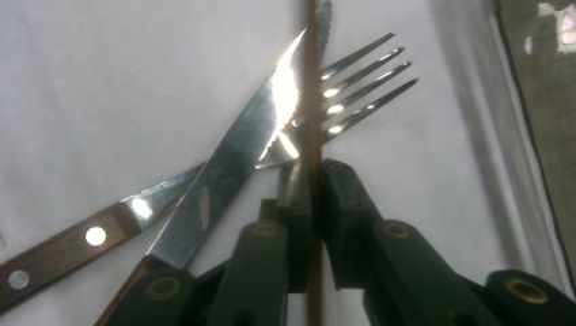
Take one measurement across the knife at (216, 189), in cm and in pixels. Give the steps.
True size ≈ 1.4 cm
Edge pixels: (197, 176), (232, 200)
Size in pixels = sqrt((232 - 197)^2 + (200 - 176)^2) = 42 px
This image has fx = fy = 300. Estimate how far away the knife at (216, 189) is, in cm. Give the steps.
Distance from the camera = focal length * true size / size in pixels = 300 * 1.4 / 42 = 10.0 cm
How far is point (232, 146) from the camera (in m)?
0.10
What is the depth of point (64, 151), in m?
0.10
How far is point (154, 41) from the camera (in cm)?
10.4
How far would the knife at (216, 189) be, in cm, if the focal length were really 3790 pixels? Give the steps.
Distance from the camera = focal length * true size / size in pixels = 3790 * 1.4 / 42 = 126.3 cm
